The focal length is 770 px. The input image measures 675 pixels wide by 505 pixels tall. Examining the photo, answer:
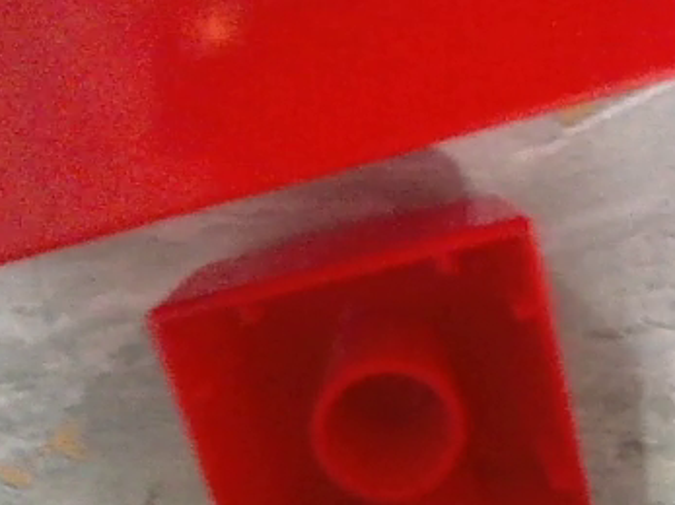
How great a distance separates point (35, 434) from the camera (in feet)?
0.292

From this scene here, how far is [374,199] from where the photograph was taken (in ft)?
0.270

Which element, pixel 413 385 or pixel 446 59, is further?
pixel 413 385

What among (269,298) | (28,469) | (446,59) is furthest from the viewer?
(28,469)

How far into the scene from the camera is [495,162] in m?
0.081

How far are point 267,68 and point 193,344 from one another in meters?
0.025

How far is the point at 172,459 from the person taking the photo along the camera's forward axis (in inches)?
3.51

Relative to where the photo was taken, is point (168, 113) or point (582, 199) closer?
point (168, 113)

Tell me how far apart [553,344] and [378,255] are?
0.016 meters

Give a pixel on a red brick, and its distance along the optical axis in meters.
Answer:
[399, 482], 0.066 meters

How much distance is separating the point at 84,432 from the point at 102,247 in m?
0.021

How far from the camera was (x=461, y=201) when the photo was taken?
7.9 centimetres

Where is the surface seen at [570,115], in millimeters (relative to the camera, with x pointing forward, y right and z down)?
(80, 25, -15)

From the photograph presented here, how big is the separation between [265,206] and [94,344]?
24 millimetres

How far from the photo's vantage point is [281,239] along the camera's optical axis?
0.084 meters

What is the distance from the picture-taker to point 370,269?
0.202 ft

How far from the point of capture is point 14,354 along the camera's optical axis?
88 mm

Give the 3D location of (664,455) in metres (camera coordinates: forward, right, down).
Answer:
(0.086, 0.039, 0.025)
